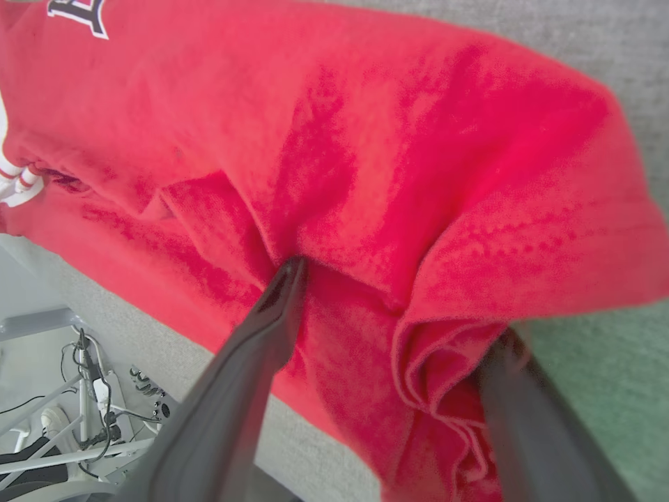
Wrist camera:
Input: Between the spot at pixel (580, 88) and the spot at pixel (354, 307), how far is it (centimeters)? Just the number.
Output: 7.7
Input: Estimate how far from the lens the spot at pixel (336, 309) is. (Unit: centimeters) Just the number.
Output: 10.5
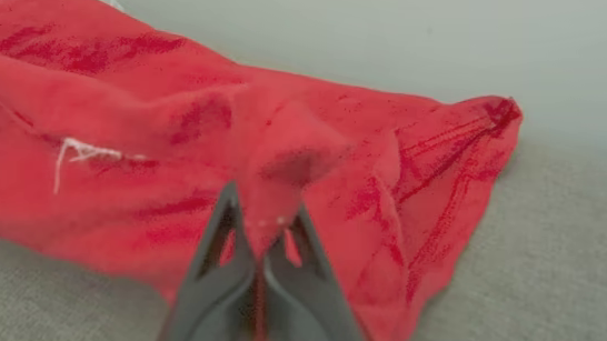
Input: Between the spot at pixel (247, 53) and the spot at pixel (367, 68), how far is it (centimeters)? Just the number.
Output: 12.6
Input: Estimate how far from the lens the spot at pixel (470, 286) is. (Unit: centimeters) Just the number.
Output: 23.7
